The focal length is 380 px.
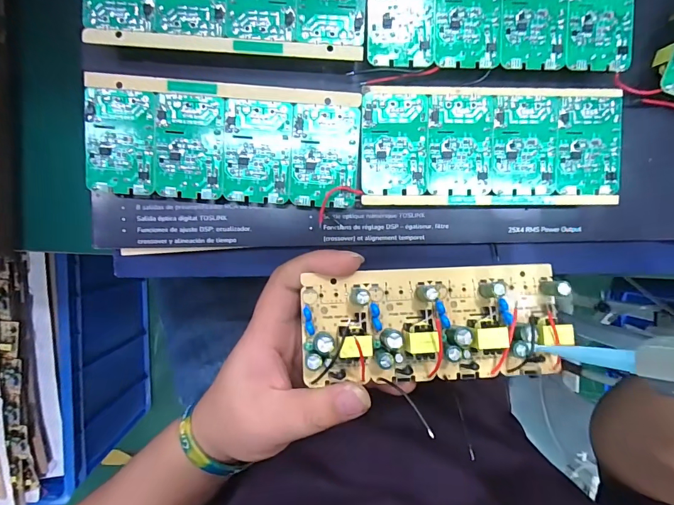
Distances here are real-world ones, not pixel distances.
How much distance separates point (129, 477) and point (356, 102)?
10.81 inches

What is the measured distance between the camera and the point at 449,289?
203 mm

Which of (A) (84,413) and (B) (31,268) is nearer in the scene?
(B) (31,268)

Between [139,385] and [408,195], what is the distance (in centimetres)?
87.9

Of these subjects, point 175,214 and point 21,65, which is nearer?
point 175,214

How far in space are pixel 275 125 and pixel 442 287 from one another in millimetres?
121

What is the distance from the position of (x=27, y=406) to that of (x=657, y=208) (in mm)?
816

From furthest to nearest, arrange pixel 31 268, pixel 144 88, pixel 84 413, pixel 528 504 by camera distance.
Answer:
pixel 84 413 → pixel 31 268 → pixel 528 504 → pixel 144 88

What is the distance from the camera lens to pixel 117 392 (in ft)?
2.529

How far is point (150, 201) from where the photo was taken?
0.665 feet

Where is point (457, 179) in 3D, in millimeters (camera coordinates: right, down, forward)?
(63, -38, 199)

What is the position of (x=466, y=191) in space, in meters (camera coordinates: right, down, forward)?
(0.068, -0.032, 0.201)

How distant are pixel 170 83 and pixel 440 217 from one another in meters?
0.158

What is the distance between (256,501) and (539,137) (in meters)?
0.264

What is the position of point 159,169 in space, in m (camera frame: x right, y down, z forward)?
(-0.090, -0.042, 0.189)

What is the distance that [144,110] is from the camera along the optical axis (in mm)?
185

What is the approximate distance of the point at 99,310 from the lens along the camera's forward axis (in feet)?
2.317

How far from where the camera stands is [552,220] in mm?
222

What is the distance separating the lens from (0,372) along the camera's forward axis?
538 millimetres

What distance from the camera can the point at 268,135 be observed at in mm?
191

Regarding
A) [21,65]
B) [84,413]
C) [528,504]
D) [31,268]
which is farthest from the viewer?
[84,413]

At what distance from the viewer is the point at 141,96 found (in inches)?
7.28

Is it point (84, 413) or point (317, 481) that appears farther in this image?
point (84, 413)
